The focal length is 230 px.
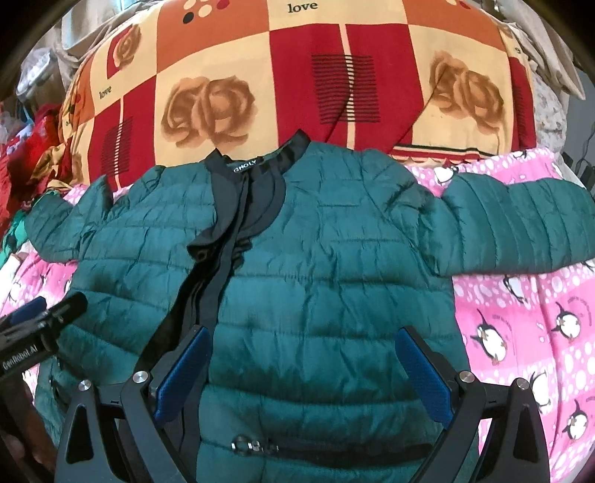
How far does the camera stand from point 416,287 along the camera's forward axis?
0.593 feet

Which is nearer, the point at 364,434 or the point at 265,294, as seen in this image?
the point at 364,434

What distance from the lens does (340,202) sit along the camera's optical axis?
256 millimetres

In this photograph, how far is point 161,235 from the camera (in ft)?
0.750

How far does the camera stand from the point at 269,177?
286mm

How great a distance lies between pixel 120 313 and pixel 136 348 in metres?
0.046

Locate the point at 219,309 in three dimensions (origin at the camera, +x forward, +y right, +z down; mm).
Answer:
(173, -64, 37)

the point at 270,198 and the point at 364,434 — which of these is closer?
the point at 364,434

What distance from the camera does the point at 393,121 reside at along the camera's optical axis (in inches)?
12.20

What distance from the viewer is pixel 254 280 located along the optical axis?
0.191m

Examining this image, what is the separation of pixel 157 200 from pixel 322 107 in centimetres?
29.7

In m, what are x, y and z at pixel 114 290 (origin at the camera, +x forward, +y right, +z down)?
(0.184, -0.196, 0.029)

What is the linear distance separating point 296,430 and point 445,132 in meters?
0.469

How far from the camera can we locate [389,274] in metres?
0.190

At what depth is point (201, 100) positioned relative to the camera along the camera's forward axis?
31.8 cm

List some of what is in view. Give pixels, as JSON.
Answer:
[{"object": "pink penguin-print blanket", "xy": [521, 319]}]

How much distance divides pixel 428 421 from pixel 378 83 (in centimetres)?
45.3

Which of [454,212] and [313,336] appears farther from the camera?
[454,212]
